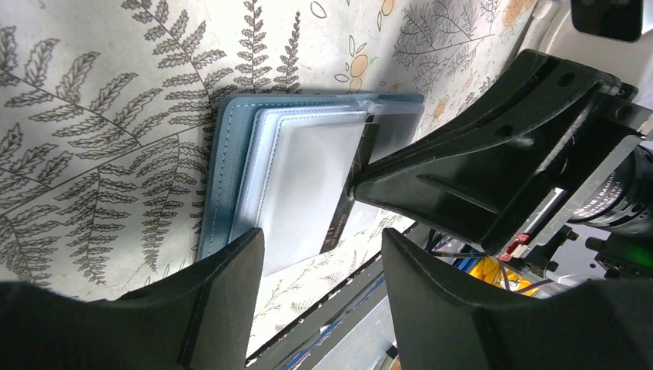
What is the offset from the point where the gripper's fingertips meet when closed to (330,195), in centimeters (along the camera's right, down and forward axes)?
(0.4, -1.5, 2.5)

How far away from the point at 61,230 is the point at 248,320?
0.213 feet

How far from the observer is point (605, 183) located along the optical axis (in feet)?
0.557

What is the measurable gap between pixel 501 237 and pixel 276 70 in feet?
0.467

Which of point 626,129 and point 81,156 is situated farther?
point 626,129

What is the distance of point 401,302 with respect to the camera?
0.361 ft

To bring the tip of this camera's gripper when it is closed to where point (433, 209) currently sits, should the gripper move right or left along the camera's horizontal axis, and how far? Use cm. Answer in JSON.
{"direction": "right", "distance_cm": 6.3}

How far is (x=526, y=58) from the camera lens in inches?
6.79

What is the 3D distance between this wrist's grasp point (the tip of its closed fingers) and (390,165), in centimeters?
5.4

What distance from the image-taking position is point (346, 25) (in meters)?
0.139

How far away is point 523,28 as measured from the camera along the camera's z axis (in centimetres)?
32.8

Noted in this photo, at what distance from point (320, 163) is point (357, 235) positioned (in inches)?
5.19

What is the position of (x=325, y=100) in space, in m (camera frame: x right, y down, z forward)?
(-0.001, -0.037, 0.139)

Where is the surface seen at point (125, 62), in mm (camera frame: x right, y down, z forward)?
(-53, -33, 85)

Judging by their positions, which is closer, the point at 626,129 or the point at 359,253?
the point at 626,129

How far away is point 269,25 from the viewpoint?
112mm

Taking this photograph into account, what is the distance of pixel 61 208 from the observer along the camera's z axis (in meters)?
0.091

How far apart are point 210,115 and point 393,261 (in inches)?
3.27

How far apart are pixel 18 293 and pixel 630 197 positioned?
244 mm

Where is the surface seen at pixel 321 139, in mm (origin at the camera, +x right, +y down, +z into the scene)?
(-3, -22, 145)

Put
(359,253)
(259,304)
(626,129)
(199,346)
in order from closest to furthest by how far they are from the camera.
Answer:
(199,346), (626,129), (259,304), (359,253)

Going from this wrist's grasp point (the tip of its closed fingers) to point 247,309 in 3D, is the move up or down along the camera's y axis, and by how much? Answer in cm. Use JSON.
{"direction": "down", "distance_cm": 2.4}

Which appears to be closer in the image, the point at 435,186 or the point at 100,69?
the point at 100,69

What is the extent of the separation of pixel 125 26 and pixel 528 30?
371 millimetres

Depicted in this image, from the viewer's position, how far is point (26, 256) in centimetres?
9.1

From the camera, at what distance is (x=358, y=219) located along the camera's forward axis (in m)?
0.225

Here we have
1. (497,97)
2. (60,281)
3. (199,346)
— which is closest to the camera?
(199,346)
